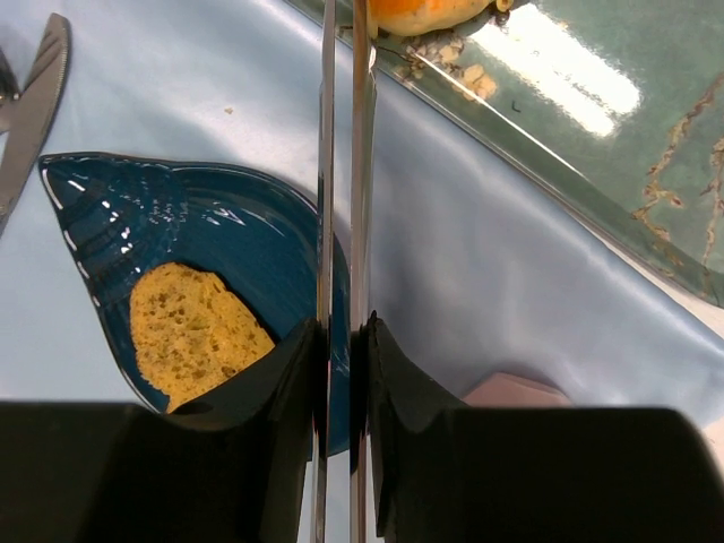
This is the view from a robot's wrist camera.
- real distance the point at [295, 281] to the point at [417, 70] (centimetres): 11
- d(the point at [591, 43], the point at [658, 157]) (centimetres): 5
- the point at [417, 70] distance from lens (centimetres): 19
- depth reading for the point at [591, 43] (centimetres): 17
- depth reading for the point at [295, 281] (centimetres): 22
